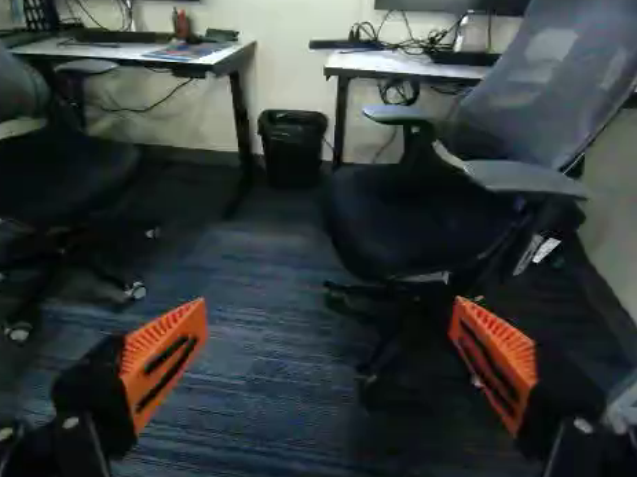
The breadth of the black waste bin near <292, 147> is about 1.1 ft.
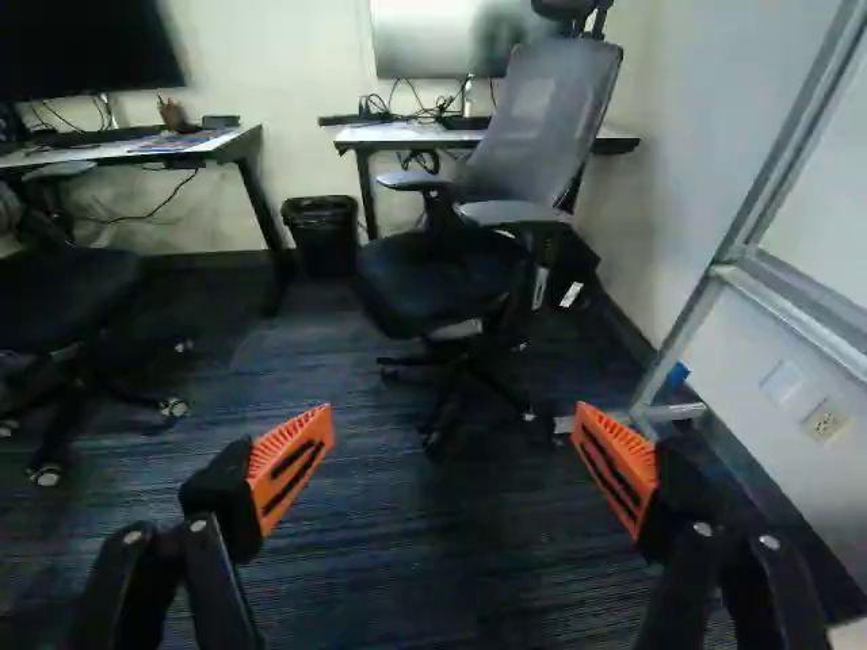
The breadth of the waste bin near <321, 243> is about 1.1 ft.
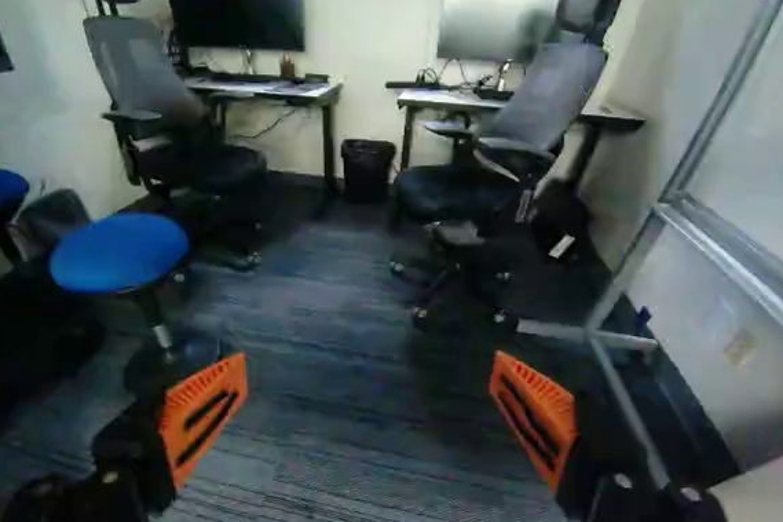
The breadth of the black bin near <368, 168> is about 1.1 ft.
